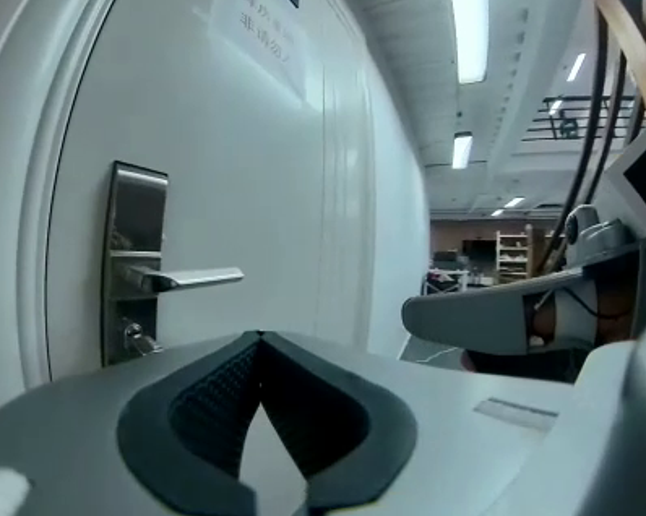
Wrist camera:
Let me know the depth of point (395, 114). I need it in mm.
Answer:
Around 1653mm
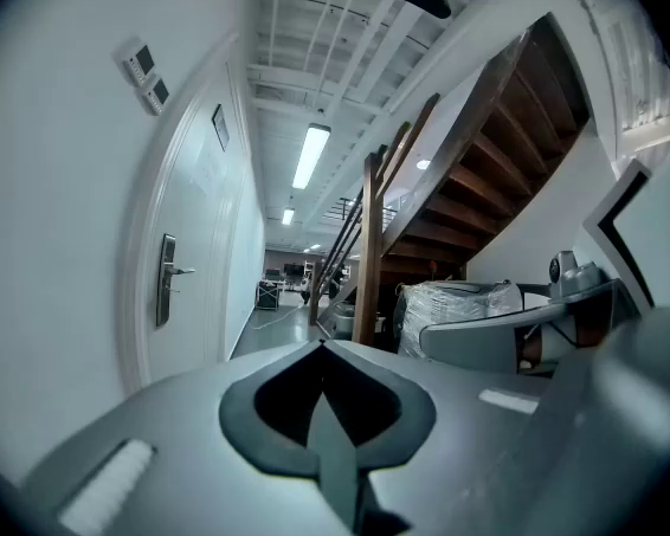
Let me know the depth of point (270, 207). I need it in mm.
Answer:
Around 3729mm
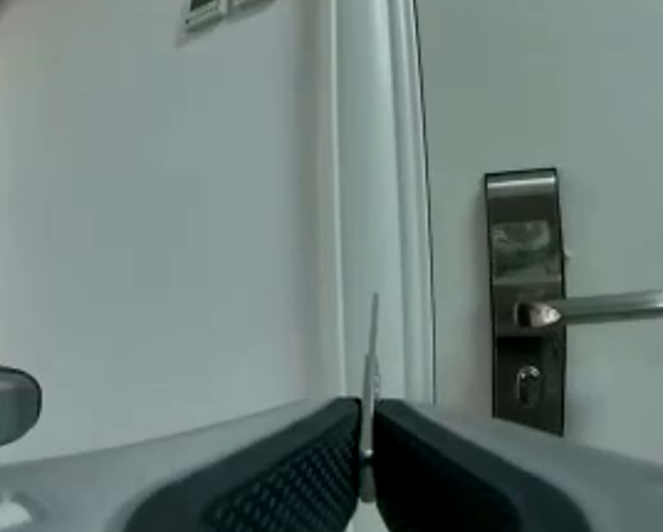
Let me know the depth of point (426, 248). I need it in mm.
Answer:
Around 367mm
